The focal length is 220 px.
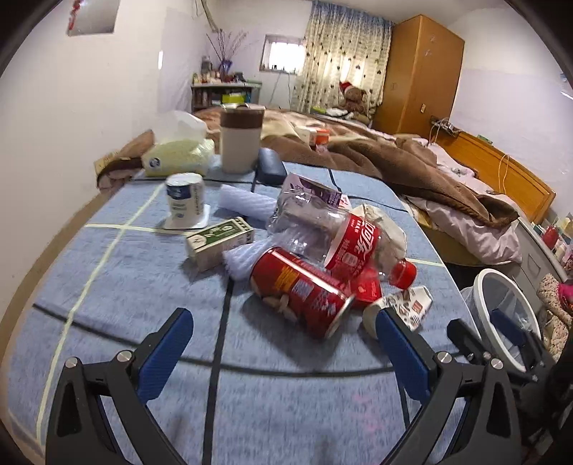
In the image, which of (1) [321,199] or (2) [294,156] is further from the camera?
(2) [294,156]

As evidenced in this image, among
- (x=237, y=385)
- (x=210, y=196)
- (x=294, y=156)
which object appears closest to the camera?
(x=237, y=385)

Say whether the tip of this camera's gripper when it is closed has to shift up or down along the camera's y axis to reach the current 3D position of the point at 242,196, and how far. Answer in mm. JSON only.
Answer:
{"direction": "up", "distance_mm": 104}

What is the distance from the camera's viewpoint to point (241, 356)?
0.163m

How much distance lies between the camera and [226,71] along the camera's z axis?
192.8 cm

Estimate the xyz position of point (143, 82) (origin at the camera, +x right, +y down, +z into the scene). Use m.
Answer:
(-1.051, -1.239, 1.053)

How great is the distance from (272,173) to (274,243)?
0.653 feet

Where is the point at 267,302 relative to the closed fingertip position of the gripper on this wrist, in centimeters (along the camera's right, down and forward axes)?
(-1.4, 1.3, 5.8)

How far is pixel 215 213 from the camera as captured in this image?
30.1 centimetres

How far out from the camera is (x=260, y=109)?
1.141ft

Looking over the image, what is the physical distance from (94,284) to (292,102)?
2.702 metres

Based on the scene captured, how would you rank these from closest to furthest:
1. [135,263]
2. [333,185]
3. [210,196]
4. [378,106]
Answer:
[135,263]
[210,196]
[333,185]
[378,106]

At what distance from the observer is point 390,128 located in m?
1.826

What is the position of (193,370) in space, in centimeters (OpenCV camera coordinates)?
(-7.1, 9.7, 14.5)

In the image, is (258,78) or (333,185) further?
(258,78)

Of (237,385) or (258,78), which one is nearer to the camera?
(237,385)

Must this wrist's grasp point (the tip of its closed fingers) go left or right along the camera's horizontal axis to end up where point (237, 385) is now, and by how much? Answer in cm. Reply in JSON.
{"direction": "left", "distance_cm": 3.4}

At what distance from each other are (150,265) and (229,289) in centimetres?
9.8

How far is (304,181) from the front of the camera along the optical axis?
25.2cm

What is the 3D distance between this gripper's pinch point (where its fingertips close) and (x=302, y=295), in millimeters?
38

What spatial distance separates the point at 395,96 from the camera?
1646mm

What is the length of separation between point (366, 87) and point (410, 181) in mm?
2146

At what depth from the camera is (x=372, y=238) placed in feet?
0.605

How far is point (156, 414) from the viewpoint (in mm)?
108

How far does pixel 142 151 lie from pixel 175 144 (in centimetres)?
32.7

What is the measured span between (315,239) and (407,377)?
0.627ft

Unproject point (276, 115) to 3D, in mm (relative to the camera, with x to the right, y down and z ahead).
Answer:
(-32, -609, 892)
